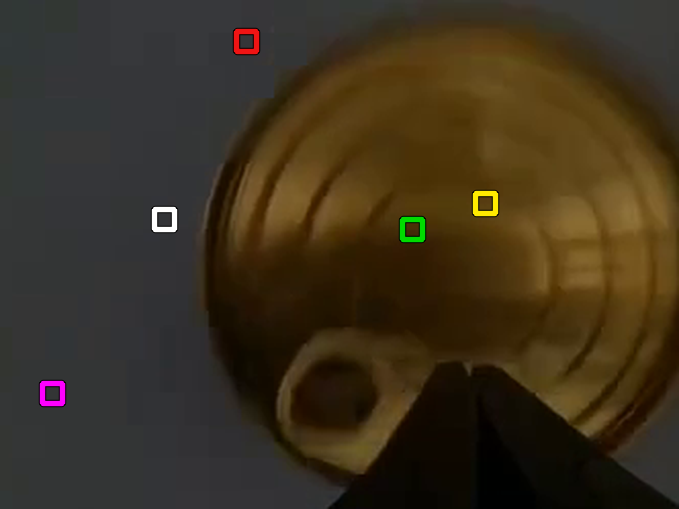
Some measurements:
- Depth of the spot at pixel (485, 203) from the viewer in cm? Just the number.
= 13.0
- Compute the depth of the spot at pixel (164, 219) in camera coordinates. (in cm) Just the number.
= 13.9
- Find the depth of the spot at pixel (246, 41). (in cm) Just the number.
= 13.2
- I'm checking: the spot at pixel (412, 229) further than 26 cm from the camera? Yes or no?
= no
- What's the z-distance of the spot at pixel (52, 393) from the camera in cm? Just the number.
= 14.6
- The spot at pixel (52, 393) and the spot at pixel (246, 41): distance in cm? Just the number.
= 8.4
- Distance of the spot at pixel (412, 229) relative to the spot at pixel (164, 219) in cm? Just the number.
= 5.0
